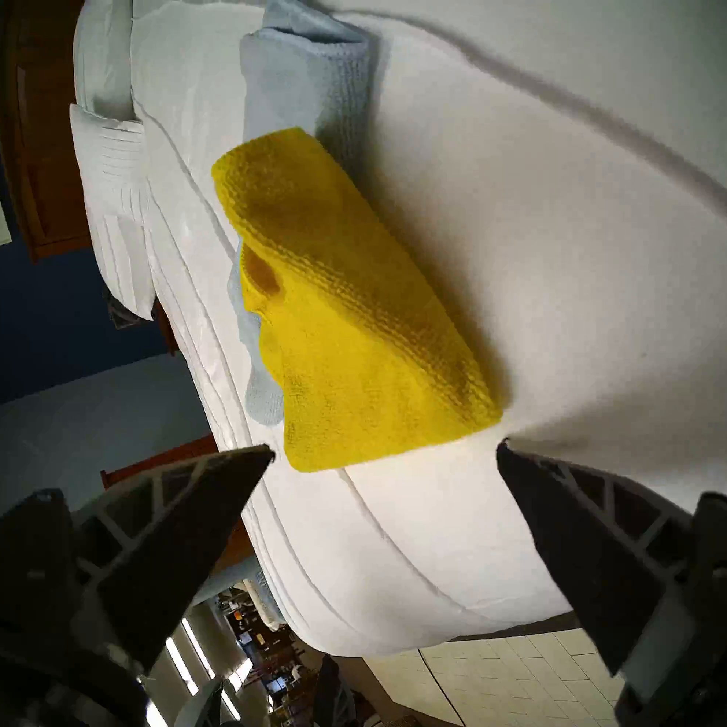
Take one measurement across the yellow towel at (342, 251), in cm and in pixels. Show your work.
Real size ≈ 12.6 cm
Edge pixels: (310, 136), (399, 453)
Size in pixels = √((399 − 310)² + (453 − 136)²) = 329 px
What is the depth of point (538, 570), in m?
0.134
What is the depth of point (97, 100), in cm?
81.6
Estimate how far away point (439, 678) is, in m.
2.287
